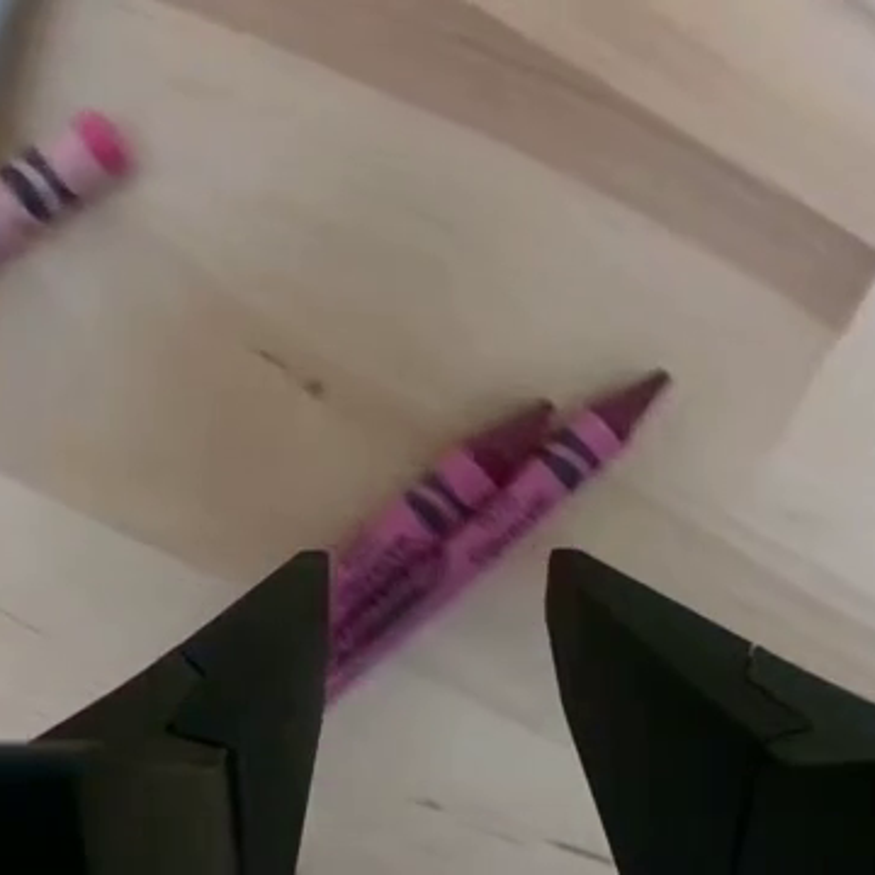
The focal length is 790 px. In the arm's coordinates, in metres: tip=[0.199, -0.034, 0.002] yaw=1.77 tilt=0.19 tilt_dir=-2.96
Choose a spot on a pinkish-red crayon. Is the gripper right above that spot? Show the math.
Pinkish-red crayon: pixel (421, 518)
Where the gripper would land: (440, 555)
Offset right in the picture ≈ -0.003 m
Offset up in the picture ≈ 0.006 m
Picture right, in the arm's axes = (cos(yaw), sin(yaw)) = (cos(1.77), sin(1.77)) = (-0.198, 0.980)
Picture up, in the arm's axes = (-sin(yaw), cos(yaw)) = (-0.980, -0.198)
Move = offset right × picture right + offset up × picture up = -0.003 × (-0.198, 0.980) + 0.006 × (-0.980, -0.198) = (-0.005, -0.004) m
Goal = tip + move = (0.199, -0.034) + (-0.005, -0.004) = (0.194, -0.038) m
Distance to move = √((-0.005)² + (-0.004)²) = 0.006 m
Lined up (within 0.02 m)? 0.006 < 0.02, so yes
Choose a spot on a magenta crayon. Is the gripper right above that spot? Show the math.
Magenta crayon: pixel (589, 438)
Where the gripper would land: (440, 555)
Offset right in the picture ≈ 0.021 m
Offset up in the picture ≈ 0.018 m
Picture right, in the arm's axes = (cos(yaw), sin(yaw)) = (cos(1.77), sin(1.77)) = (-0.198, 0.980)
Picture up, in the arm's axes = (-sin(yaw), cos(yaw)) = (-0.980, -0.198)
Move = offset right × picture right + offset up × picture up = 0.021 × (-0.198, 0.980) + 0.018 × (-0.980, -0.198) = (-0.022, 0.017) m
Goal = tip + move = (0.199, -0.034) + (-0.022, 0.017) = (0.177, -0.017) m
Distance to move = √((-0.022)² + 0.017²) = 0.028 m
Lined up (within 0.02 m)? 0.028 ≥ 0.02, so no
